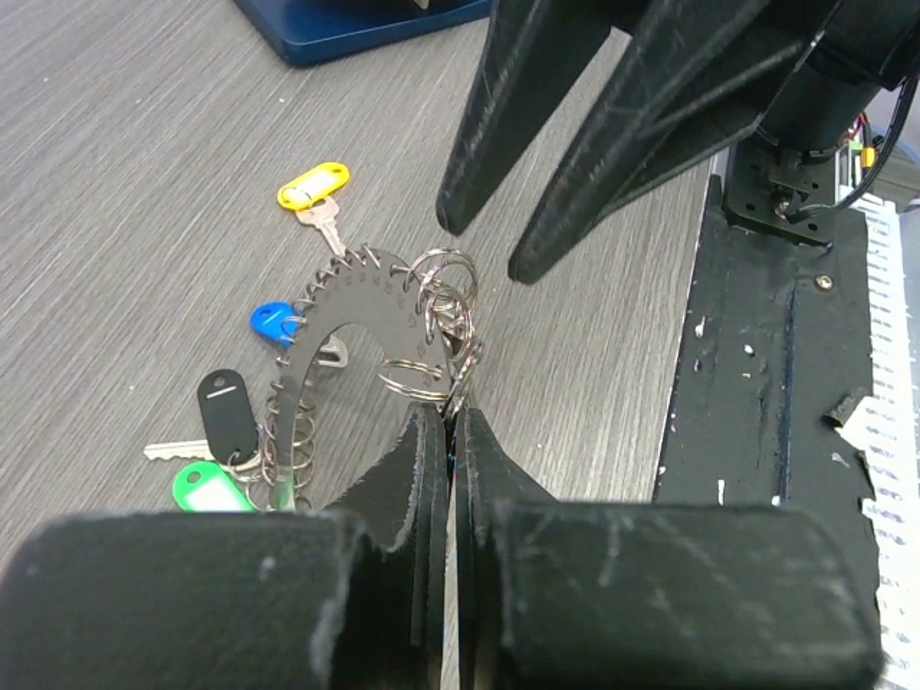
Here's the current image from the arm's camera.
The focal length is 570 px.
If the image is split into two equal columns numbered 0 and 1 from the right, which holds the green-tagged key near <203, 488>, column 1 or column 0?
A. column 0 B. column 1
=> B. column 1
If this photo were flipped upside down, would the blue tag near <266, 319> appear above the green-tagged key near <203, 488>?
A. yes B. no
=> B. no
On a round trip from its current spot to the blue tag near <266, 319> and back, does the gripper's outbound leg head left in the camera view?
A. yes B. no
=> A. yes
